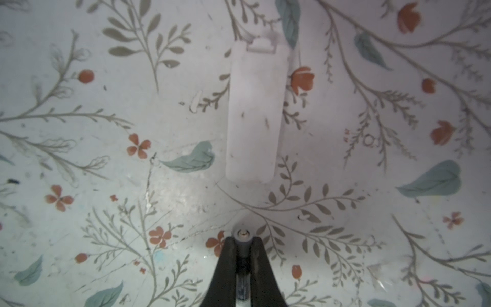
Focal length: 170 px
In reality, the flat white plastic battery cover is 2.5 cm wide.
Looking through the camera, the flat white plastic battery cover is about 7.9 cm away.
Relative to the camera, the floral counter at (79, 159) sits at a depth of 9.0 cm.
